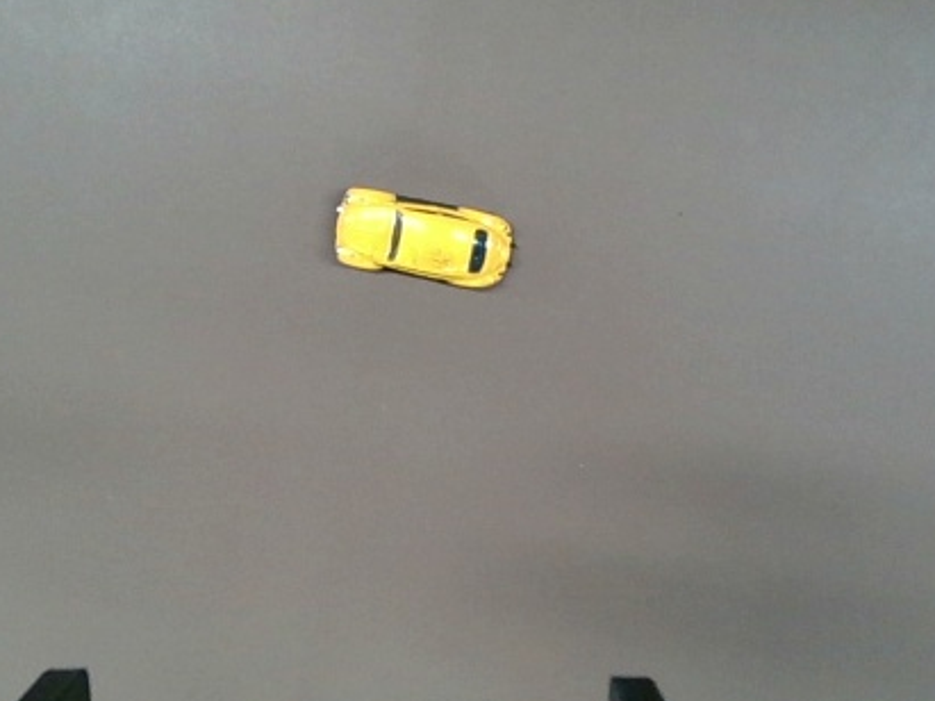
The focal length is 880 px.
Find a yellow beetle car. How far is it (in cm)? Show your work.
Location: (447, 244)
Edge pixels: (337, 223), (510, 253)
Size in pixels = √((510 − 337)² + (253 − 223)²) = 176 px
Physical size ≈ 10.4 cm
Depth = focal length × physical size ÷ size in pixels = 880 × 10.4 ÷ 176 = 52.0 cm
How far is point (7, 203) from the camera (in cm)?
55.7
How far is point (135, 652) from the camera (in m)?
0.615
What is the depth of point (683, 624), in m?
0.590
